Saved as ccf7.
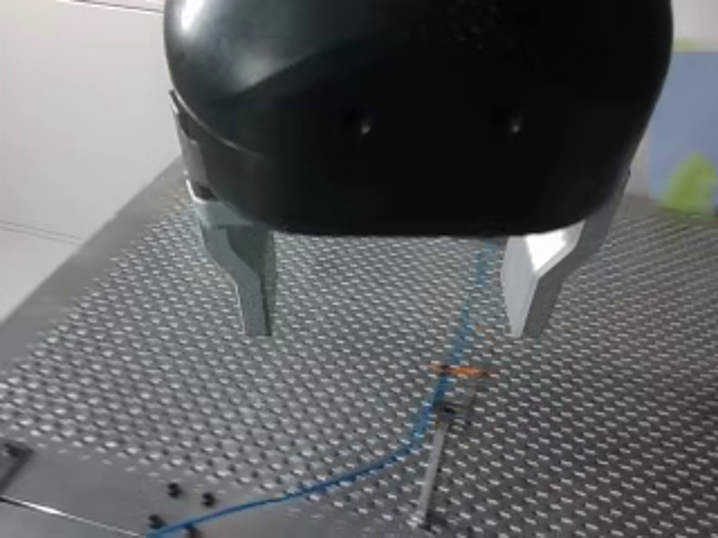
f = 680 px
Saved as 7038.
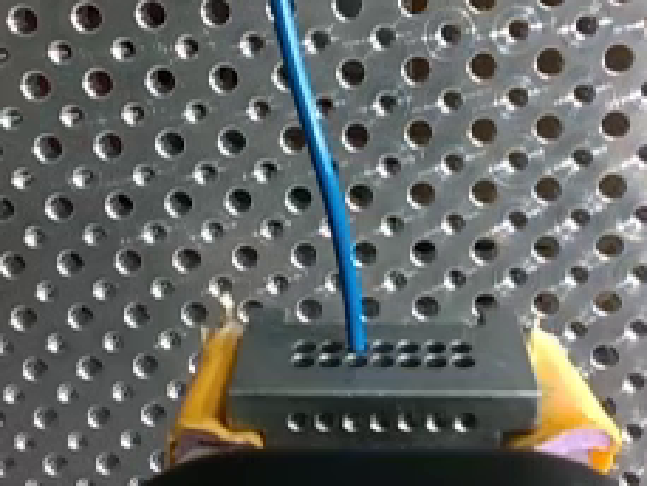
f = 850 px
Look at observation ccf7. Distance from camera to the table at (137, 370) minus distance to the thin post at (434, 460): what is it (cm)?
14.0 centimeters
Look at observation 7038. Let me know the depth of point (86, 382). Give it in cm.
31.2 centimeters
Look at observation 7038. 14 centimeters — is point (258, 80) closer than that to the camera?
no
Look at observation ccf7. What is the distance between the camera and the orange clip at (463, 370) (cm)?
65.5 centimeters
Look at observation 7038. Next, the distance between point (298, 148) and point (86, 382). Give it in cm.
11.7 centimeters
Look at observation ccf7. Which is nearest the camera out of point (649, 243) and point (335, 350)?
point (335, 350)
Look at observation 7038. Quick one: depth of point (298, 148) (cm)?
27.6 centimeters
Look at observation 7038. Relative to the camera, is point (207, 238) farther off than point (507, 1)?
yes
